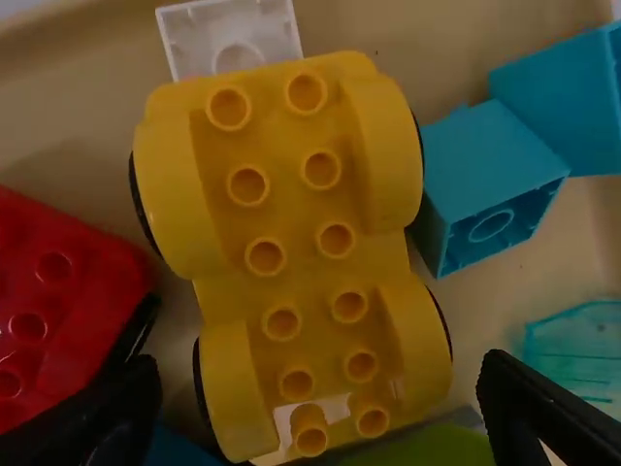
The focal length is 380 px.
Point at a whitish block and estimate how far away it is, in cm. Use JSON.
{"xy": [228, 38], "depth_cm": 9.2}
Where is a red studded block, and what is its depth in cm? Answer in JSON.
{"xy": [58, 301], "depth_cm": 9.0}
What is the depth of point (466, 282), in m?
0.124
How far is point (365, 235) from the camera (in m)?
0.090
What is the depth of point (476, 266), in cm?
12.3
